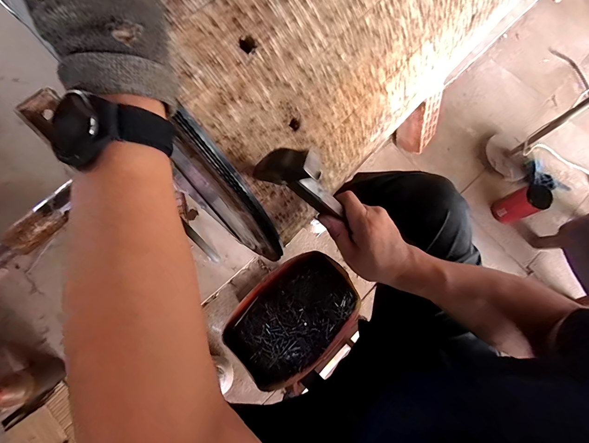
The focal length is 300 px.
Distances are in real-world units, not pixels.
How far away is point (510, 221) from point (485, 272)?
75.0 cm

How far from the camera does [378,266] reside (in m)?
0.36

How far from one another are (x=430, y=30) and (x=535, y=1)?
51.54 inches

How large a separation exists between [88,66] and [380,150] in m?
0.96

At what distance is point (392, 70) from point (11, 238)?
60.4 centimetres

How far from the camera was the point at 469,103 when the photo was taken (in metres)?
1.10

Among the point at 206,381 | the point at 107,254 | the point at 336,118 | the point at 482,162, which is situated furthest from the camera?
the point at 482,162

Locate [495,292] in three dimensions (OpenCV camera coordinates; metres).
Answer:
(0.240, 0.085, 0.363)

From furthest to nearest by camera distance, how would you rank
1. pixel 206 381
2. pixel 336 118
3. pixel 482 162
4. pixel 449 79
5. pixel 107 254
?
pixel 449 79, pixel 482 162, pixel 336 118, pixel 206 381, pixel 107 254

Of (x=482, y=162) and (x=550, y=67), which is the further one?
(x=550, y=67)

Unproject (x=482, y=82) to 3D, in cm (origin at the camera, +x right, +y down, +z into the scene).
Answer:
(69.4, -51.4, 112.2)

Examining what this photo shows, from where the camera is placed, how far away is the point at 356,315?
1.557 feet

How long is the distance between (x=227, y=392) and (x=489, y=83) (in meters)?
1.35

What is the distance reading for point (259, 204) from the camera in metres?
0.36

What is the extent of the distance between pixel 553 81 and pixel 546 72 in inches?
2.27

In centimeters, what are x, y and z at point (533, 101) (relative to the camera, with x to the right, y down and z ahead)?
(87.9, -44.0, 111.7)

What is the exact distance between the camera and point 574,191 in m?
1.02

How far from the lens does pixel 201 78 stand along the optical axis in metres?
0.28

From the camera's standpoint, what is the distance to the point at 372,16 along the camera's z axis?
36.0 cm

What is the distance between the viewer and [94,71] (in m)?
0.20

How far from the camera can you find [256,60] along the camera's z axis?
30.1cm

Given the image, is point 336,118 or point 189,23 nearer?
point 189,23

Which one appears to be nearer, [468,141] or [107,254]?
[107,254]
